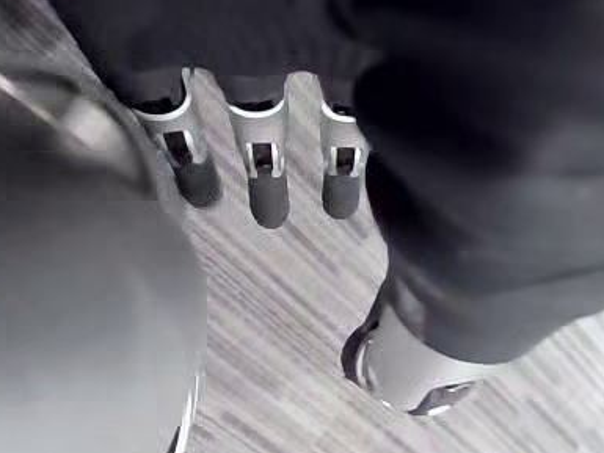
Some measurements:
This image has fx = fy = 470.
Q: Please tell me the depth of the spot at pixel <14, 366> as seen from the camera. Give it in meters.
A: Roughly 0.070 m.
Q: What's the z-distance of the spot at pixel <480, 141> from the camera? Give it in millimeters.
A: Roughly 57 mm.
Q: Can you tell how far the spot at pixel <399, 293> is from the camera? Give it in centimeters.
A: Roughly 8.9 cm.
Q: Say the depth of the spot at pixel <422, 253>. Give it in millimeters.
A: Roughly 73 mm.
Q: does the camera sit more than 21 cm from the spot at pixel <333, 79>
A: No.
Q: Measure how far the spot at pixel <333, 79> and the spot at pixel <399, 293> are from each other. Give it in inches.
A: Roughly 1.6 in.
